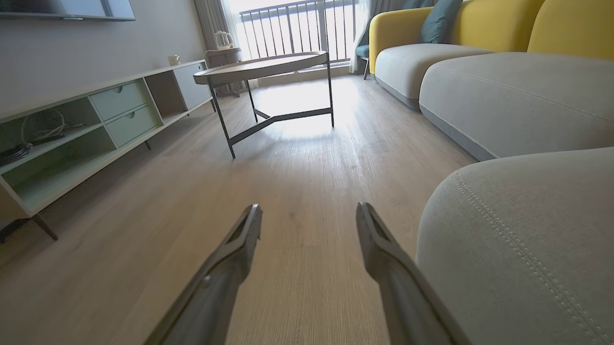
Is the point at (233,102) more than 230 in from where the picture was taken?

no

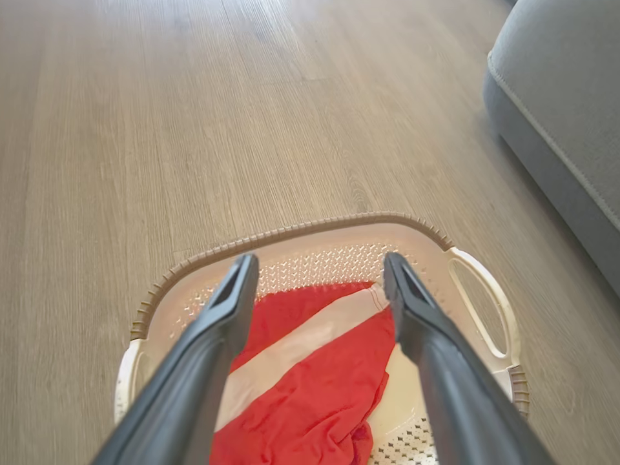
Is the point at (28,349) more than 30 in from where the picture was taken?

no

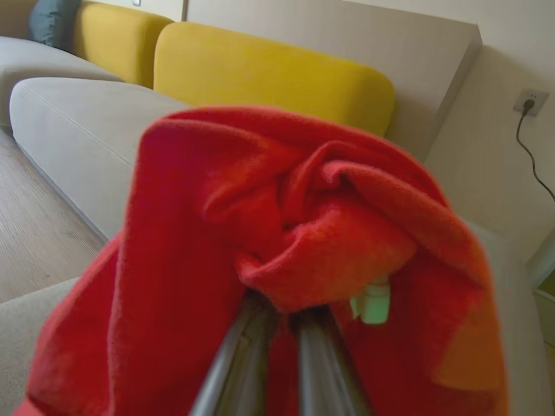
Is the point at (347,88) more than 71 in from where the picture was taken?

no

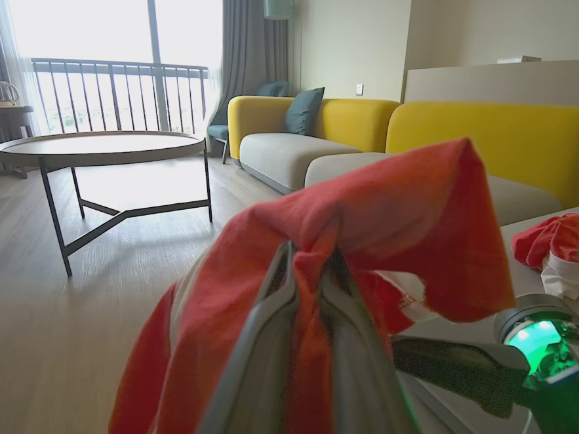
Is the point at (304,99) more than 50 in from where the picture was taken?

yes

